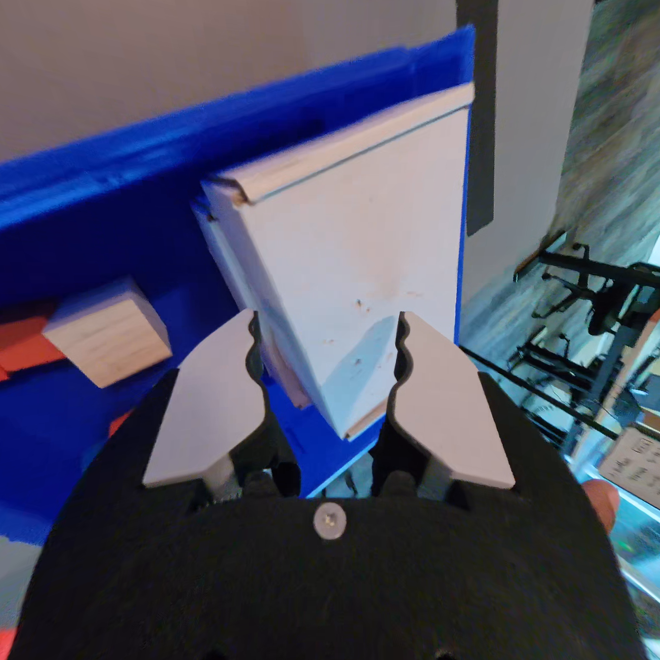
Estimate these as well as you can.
closer one? the spot at (x=238, y=575) / the spot at (x=304, y=347)

That would be the spot at (x=238, y=575).

What's the distance to the spot at (x=285, y=277) from the camera position in m? Round it.

Close to 0.1 m.

In this picture, how far from the camera is the spot at (x=537, y=281) in m? Round it.

Roughly 2.2 m.

So how far away from us is the spot at (x=576, y=130) in this picture in m? Round it.

Depth: 1.6 m.

Between the spot at (x=537, y=281) and the spot at (x=659, y=587), what's the distance in m? Round it.

I'd say 5.7 m.

What distance separates the spot at (x=631, y=102) from the camera in m? Round it.

I'd estimate 1.8 m.

